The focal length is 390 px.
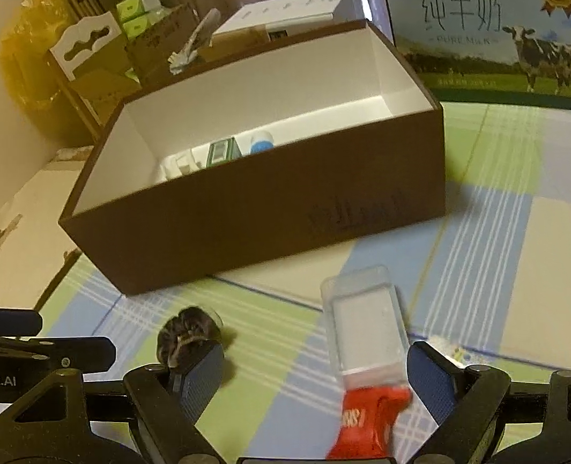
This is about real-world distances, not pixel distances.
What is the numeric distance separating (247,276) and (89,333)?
7.30 inches

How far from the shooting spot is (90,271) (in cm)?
45.0

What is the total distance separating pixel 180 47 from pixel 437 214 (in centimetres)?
111.9

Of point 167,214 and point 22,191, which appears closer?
point 167,214

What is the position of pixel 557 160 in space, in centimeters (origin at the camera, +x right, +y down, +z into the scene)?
(28.5, -8.0, 34.9)

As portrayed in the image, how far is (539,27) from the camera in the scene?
1.112ft

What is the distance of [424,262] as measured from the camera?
1.055ft

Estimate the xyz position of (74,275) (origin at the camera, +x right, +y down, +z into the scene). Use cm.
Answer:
(-26.8, 5.1, 45.5)

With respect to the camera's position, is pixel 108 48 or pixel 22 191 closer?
pixel 108 48

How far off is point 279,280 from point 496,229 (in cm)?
20.0

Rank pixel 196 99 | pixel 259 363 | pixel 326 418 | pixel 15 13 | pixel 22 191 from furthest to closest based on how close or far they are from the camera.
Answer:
1. pixel 22 191
2. pixel 15 13
3. pixel 196 99
4. pixel 259 363
5. pixel 326 418

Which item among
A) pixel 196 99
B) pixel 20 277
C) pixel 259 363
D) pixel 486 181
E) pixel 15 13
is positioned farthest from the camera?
pixel 15 13

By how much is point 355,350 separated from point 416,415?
67mm

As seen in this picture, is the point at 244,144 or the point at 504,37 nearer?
the point at 504,37

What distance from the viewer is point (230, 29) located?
50.4 cm

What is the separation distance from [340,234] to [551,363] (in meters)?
0.209

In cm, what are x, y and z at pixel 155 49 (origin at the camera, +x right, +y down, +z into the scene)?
(-40.1, -55.3, 108.6)

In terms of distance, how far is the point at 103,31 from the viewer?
129.6 cm

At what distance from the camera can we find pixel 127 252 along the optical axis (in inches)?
13.78

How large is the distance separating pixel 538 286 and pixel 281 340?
21.3cm

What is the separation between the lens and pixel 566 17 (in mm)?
312

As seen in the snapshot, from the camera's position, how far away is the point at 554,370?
0.224m

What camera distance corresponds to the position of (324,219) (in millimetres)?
340
